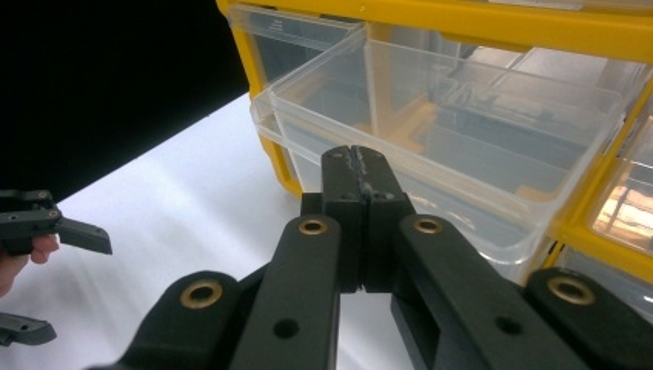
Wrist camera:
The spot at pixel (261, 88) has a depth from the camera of 287 mm.
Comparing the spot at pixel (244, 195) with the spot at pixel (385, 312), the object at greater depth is the spot at pixel (244, 195).
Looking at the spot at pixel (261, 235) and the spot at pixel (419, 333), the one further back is the spot at pixel (261, 235).
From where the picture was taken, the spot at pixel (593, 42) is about 115 mm away.
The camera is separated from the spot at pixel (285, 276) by 62 mm.
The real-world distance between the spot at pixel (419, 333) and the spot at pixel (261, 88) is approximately 254 mm.
